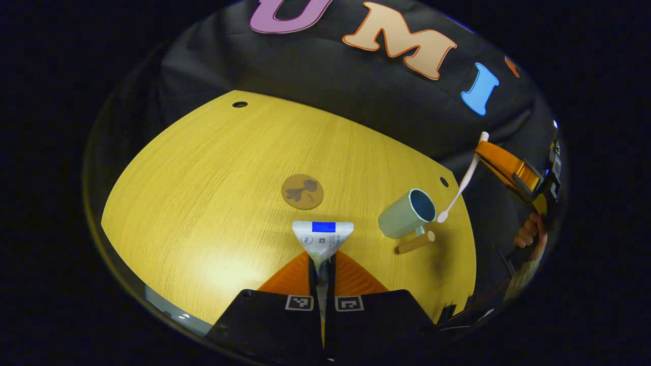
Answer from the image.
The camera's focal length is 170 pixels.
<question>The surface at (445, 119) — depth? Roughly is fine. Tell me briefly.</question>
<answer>Looks like 0.44 m.</answer>
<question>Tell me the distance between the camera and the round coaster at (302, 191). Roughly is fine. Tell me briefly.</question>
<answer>Close to 0.31 m.</answer>
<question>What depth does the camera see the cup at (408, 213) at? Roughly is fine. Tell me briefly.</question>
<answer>It's 0.24 m away.</answer>
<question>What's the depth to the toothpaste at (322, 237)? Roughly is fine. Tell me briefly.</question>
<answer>The camera is 0.13 m from the toothpaste at (322, 237).</answer>
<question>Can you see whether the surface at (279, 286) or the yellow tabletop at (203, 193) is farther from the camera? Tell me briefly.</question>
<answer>The yellow tabletop at (203, 193) is the farther one.</answer>
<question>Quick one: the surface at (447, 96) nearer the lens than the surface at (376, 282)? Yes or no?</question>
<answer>no</answer>
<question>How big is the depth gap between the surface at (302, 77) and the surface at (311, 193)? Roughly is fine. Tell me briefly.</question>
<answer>About 0.12 m.</answer>
